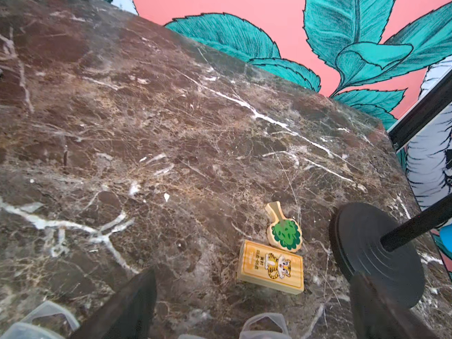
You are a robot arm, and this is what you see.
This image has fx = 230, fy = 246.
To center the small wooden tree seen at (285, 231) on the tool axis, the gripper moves 3.5 centimeters right and 9.5 centimeters down.
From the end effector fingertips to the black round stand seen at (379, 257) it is 22.7 centimeters.
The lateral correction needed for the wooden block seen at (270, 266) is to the right.
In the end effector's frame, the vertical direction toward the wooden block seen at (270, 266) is down.
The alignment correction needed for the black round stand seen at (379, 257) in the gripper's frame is 14.2 centimeters right and 12.8 centimeters down.
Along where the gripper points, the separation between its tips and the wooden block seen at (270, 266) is 8.3 centimeters.
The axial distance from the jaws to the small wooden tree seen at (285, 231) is 12.5 centimeters.
